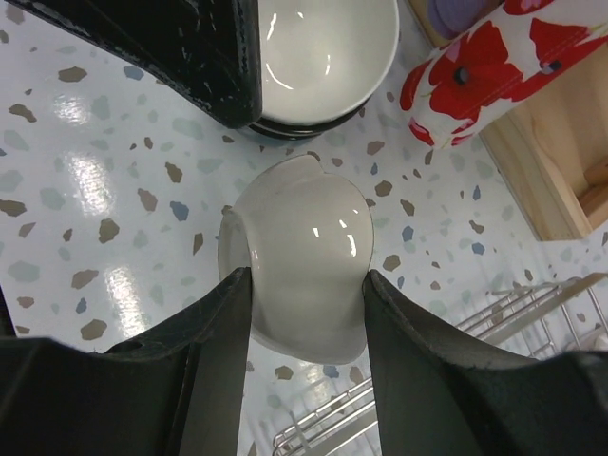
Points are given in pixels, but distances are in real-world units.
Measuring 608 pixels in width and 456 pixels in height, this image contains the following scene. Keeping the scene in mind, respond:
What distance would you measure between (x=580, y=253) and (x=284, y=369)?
13.86 inches

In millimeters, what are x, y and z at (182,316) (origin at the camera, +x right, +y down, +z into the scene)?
(-33, 22, 97)

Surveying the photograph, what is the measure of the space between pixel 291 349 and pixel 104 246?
0.215m

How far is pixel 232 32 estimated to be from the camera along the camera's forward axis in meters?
0.082

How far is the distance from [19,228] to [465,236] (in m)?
0.389

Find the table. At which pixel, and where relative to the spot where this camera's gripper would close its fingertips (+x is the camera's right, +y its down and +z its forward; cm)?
(85, 189), offset (-17.6, -5.3, 14.2)

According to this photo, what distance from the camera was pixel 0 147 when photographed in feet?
0.913

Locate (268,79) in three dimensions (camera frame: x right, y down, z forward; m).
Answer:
(-0.030, -0.107, 0.258)

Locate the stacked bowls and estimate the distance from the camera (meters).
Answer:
[327,48], 0.265 meters

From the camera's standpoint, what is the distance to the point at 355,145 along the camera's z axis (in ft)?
1.160

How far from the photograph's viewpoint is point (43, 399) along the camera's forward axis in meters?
0.040

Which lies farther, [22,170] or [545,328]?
[545,328]

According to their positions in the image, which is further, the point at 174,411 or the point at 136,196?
the point at 136,196

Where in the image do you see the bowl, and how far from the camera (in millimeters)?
[307, 228], 138 millimeters

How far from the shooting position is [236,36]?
0.273 ft

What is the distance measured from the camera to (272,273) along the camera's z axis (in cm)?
13.8

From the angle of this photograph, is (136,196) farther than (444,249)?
No

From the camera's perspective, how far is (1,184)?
0.277 metres

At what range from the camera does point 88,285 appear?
0.287 meters

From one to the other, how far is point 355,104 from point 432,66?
63 millimetres
